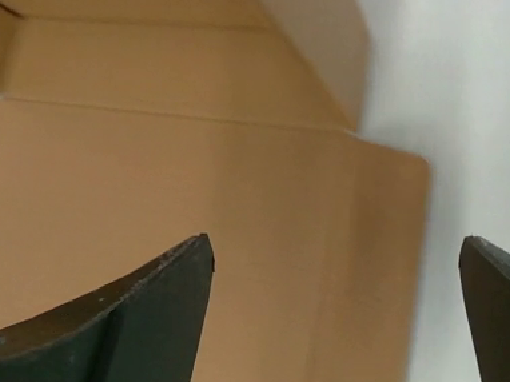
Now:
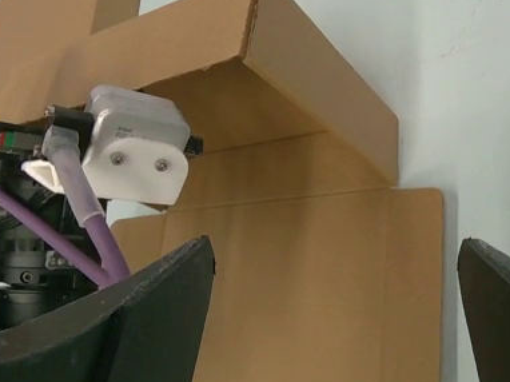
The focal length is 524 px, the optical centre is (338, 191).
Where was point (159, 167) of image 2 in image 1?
moved
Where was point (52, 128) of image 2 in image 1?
moved
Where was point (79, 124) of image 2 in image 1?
moved
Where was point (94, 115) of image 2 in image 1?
moved
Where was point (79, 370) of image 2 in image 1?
on the gripper
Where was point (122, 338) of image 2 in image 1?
on the gripper
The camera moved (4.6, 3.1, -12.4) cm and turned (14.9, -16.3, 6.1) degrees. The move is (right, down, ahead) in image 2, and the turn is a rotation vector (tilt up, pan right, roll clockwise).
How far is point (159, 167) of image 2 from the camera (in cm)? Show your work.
Same point in image 1: it moved, so can't triangulate
Depth: about 24.0 cm
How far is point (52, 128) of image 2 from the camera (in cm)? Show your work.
Same point in image 1: it moved, so can't triangulate
Depth: about 21.4 cm
